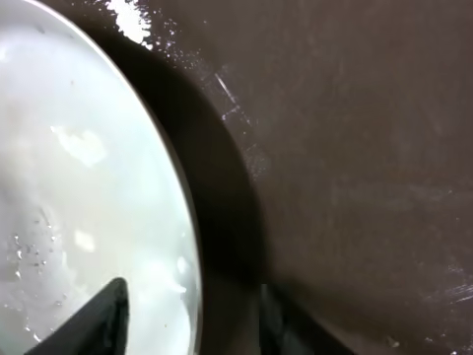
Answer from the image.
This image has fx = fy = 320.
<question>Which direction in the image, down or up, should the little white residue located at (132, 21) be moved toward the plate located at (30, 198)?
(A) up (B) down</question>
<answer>(B) down</answer>
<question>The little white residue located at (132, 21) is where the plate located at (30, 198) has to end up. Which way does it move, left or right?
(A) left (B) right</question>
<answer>(B) right</answer>
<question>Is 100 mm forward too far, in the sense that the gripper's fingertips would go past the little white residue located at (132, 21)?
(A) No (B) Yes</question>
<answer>(B) Yes</answer>
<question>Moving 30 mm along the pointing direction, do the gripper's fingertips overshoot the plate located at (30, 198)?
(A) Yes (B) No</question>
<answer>(B) No</answer>
